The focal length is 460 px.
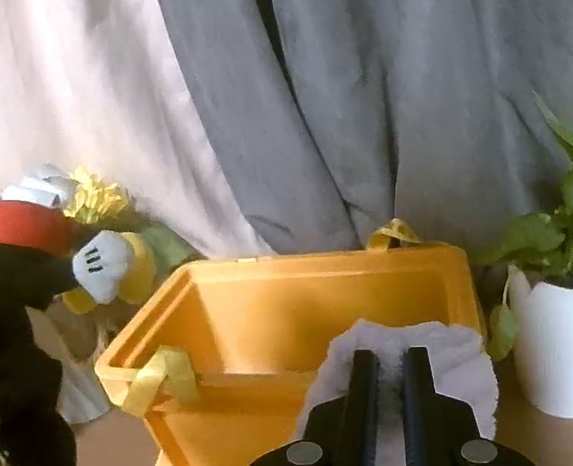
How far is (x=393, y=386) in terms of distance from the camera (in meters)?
0.115

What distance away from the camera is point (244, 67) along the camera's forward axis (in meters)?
0.421

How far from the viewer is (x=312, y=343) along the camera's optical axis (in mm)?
473

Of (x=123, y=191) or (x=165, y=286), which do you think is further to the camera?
(x=123, y=191)

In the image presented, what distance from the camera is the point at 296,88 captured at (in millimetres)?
440

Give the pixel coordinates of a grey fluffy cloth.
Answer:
(456,367)

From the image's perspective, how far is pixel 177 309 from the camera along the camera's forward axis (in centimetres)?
44.3

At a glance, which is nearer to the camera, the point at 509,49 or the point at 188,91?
the point at 509,49

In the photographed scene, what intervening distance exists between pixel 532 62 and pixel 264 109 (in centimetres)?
26.8

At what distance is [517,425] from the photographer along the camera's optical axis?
0.358 metres

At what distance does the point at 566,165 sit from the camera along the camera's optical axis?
0.406 m

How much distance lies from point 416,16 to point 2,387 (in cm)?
37.1

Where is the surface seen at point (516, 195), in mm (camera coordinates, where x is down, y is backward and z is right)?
(-42, -459, 249)

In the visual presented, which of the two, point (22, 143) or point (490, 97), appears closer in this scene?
point (490, 97)

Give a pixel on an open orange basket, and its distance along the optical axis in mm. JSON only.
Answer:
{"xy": [321, 266], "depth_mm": 441}

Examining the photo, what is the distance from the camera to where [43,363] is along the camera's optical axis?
0.486ft

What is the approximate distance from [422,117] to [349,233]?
0.549 feet

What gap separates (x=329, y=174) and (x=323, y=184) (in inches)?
0.47

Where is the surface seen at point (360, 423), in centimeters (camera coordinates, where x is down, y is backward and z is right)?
(3.7, -8.3, 1.3)
